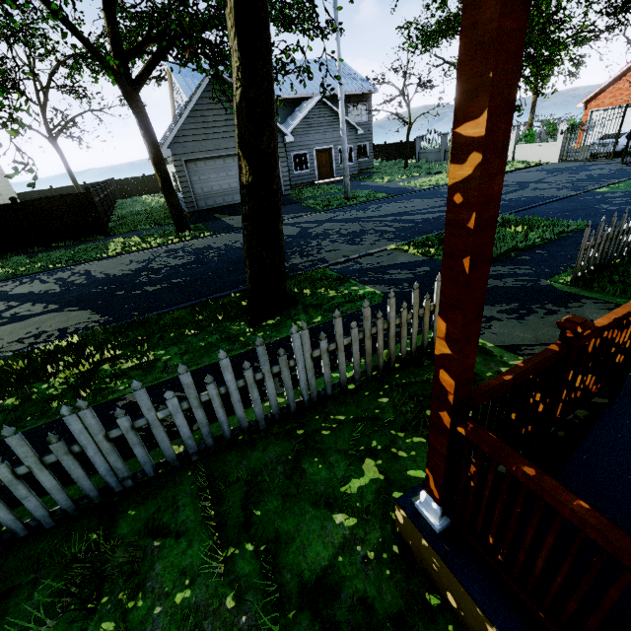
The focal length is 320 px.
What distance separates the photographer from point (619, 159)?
63.6ft

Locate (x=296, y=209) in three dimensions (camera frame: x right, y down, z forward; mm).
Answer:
(-993, -5475, 16297)

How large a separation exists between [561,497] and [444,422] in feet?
1.73

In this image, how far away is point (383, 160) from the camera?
36.5 m

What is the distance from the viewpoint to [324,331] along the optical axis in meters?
5.21

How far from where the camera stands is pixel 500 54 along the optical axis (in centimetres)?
91

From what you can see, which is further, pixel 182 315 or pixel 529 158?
pixel 529 158

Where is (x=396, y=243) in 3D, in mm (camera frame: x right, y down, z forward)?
(2473, -2204, 9594)

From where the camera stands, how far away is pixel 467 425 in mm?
1545

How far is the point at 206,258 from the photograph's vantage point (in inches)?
406

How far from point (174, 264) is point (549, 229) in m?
11.0

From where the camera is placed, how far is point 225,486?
9.59 feet

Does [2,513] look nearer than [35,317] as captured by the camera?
Yes

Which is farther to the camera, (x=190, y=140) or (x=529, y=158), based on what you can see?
(x=529, y=158)

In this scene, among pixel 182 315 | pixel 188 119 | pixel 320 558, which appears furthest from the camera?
pixel 188 119

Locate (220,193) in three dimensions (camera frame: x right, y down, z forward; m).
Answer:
(-5.20, -6.66, 17.25)

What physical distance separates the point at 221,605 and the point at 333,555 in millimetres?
808

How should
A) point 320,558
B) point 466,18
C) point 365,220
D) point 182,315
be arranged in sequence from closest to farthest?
point 466,18 < point 320,558 < point 182,315 < point 365,220

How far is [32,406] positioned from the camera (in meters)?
4.40

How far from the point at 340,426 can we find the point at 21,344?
695 centimetres

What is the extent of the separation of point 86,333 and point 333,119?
929 inches

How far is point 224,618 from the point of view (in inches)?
80.5

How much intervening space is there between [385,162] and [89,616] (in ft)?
129
